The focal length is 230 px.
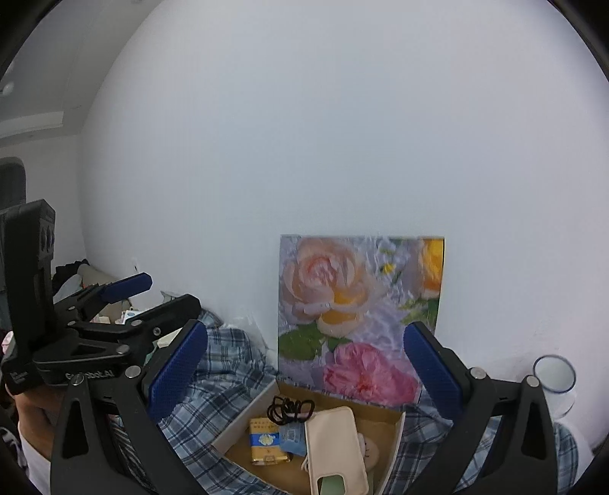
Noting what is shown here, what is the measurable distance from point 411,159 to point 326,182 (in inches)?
5.93

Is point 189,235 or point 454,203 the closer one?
point 454,203

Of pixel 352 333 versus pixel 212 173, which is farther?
pixel 212 173

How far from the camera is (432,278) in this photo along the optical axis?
30.6 centimetres

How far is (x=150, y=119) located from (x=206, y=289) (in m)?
0.68

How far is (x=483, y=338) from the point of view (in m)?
0.31

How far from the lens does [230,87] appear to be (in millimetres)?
441

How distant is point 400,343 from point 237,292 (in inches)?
15.55

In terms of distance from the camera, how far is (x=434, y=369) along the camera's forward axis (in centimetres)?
7.5

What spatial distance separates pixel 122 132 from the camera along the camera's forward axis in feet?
2.59

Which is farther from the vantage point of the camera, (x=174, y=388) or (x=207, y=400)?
(x=207, y=400)

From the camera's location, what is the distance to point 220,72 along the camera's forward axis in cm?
44.4

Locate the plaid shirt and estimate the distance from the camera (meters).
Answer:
(225, 415), 0.335 meters

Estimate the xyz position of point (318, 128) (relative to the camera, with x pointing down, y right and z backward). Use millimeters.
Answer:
(-223, 25, -373)

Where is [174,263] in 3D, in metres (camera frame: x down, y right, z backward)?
(0.030, -0.422, -0.687)

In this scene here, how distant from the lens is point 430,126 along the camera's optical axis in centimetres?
28.3

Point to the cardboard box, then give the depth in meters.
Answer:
(246,414), 0.308 meters

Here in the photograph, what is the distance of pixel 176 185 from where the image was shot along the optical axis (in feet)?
1.98

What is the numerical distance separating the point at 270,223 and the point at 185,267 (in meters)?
0.36
